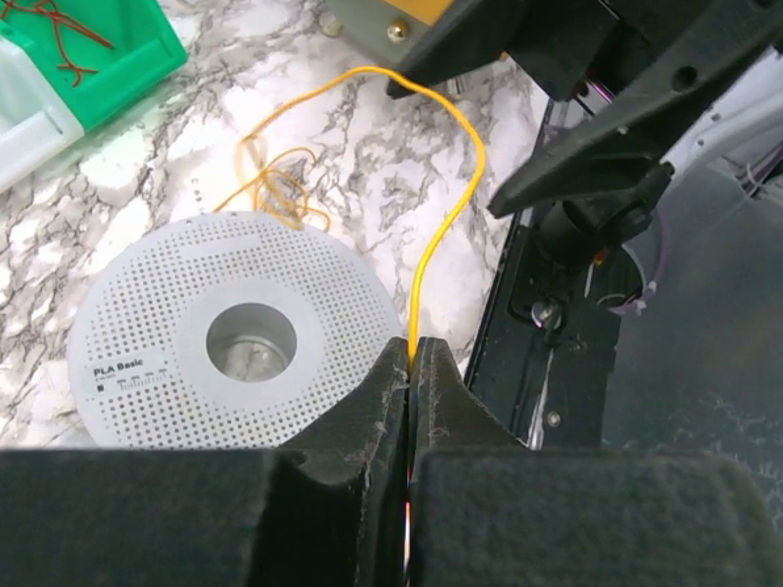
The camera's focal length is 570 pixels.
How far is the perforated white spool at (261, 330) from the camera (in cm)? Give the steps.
True span ~ 19.6 cm
Edges: (71, 330), (398, 330)
Span in pixels = 398 - 71 = 327 px
Depth = focal length * true span / span in pixels = 570 * 19.6 / 327 = 34.2 cm
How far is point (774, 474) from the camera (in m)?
0.54
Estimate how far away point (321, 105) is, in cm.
57.3
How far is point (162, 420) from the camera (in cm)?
31.6
